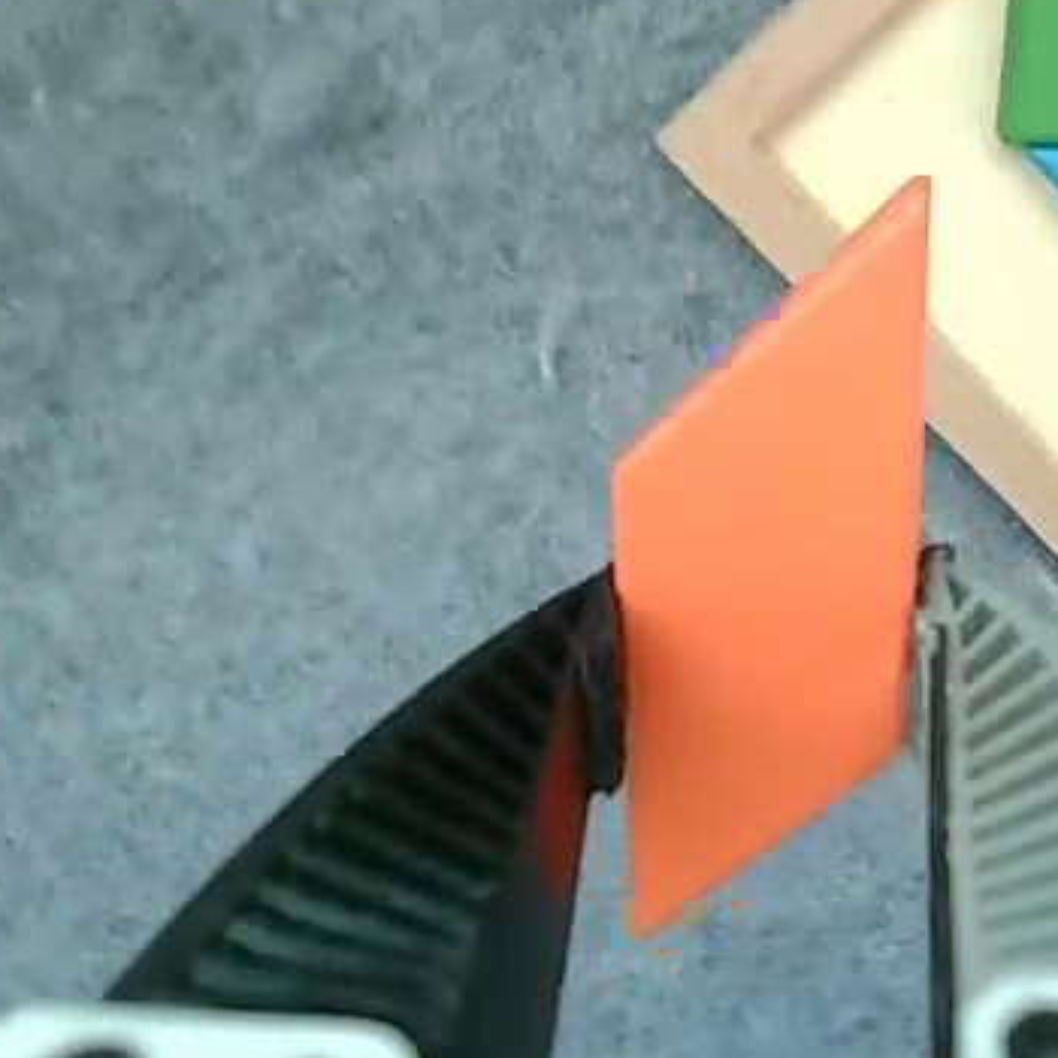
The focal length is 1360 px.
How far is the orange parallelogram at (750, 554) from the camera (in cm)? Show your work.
Physical size ~ 2.9 cm
Opposite edges: (610, 552), (918, 558)
Size in the image = sqrt((918 - 610)**2 + (558 - 552)**2) = 308 px
Depth = focal length * physical size / size in the image = 1360 * 2.9 / 308 = 12.8 cm
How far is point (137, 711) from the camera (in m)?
0.246
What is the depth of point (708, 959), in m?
0.263
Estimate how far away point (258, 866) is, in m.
0.091
